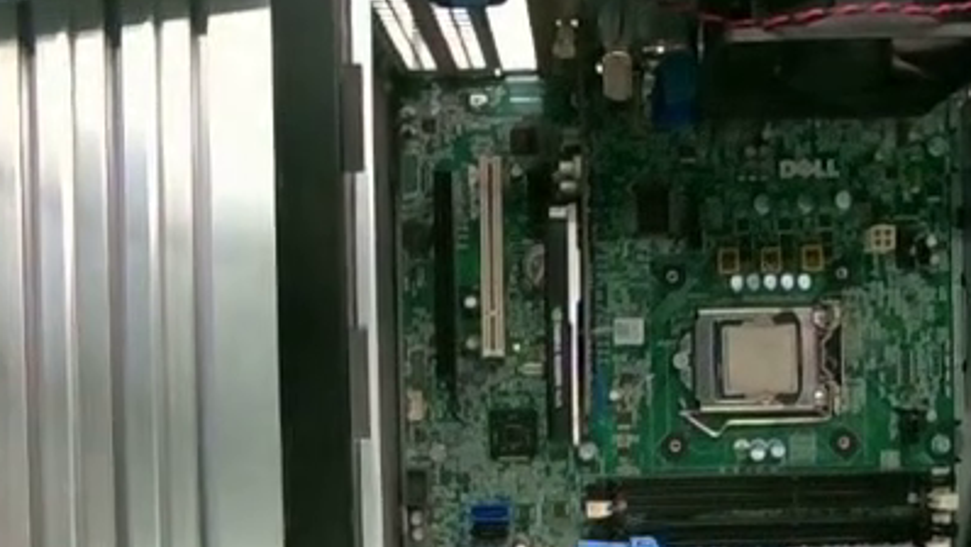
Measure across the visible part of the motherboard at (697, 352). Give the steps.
True size ≈ 24.5 cm
Opposite edges: (401, 352), (955, 352)
Size in the image = 955 - 401 = 554 px
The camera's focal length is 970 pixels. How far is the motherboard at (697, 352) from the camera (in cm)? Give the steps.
Depth = focal length × true size / size in the image = 970 × 24.5 / 554 = 42.9 cm
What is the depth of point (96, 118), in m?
0.44
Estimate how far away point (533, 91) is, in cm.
42.4
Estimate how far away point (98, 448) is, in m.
0.45
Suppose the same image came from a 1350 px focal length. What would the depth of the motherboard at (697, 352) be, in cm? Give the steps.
Depth = focal length × true size / size in the image = 1350 × 24.5 / 554 = 59.7 cm
